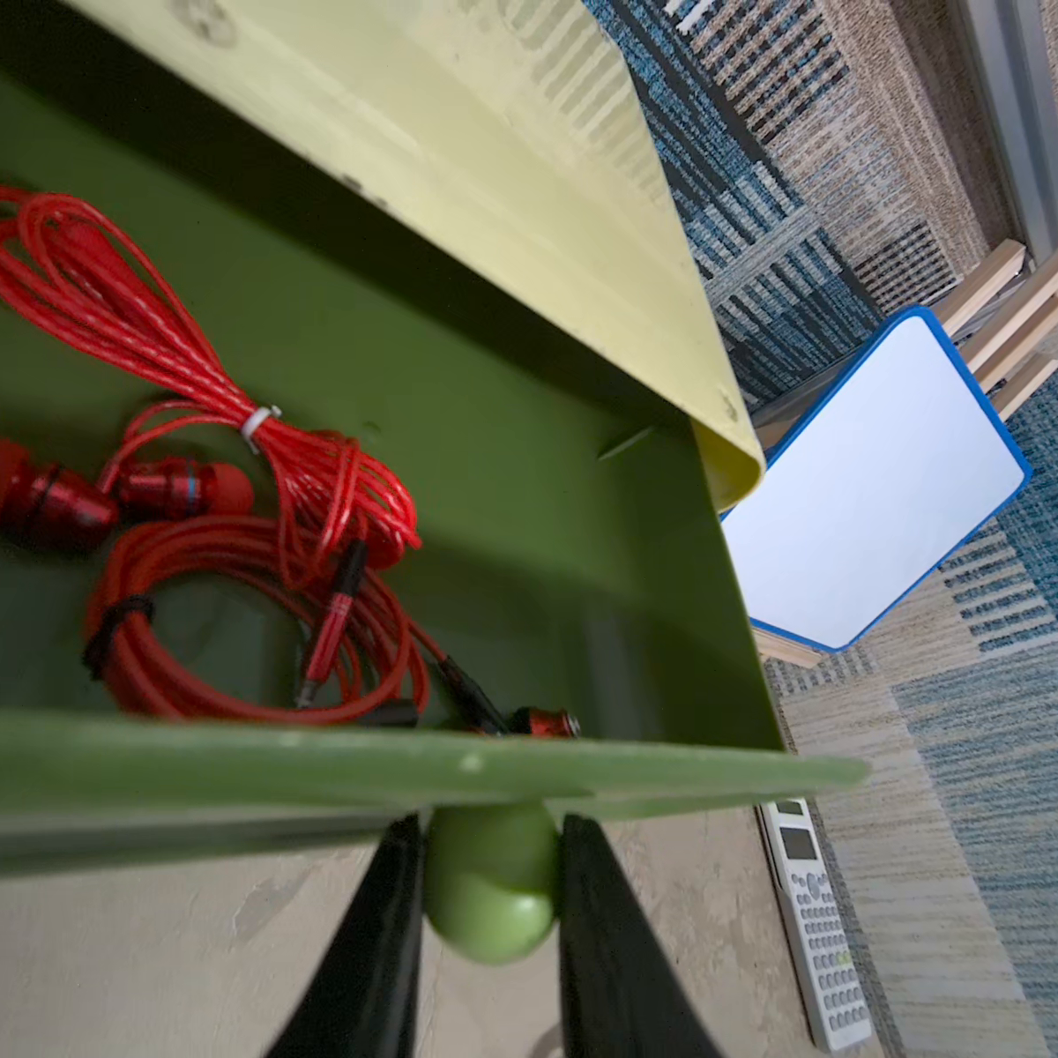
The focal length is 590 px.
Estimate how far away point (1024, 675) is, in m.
0.524
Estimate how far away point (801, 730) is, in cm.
64.8
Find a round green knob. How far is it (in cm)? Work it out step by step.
Pixel: (492, 857)
Edges: (425, 880), (556, 885)
Apparent size = √((556 − 425)² + (885 − 880)²) = 131 px
True size ≈ 1.8 cm
Depth = focal length × true size / apparent size = 590 × 1.8 / 131 = 8.1 cm
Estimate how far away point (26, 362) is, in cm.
10.5
